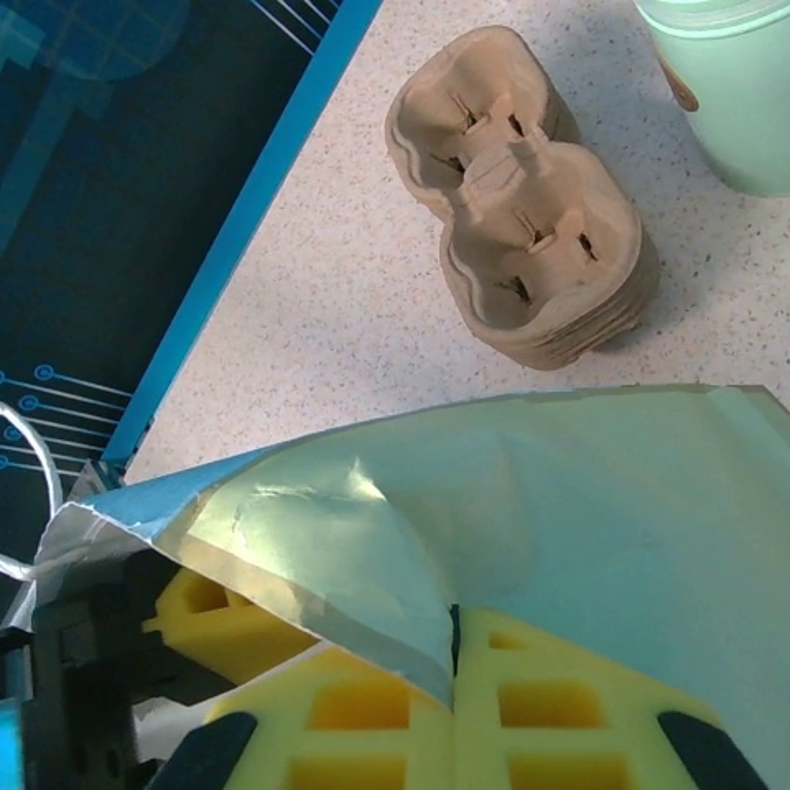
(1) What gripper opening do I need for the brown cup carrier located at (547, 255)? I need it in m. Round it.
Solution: Roughly 0.10 metres.
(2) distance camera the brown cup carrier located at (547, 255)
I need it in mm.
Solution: It's about 387 millimetres away.
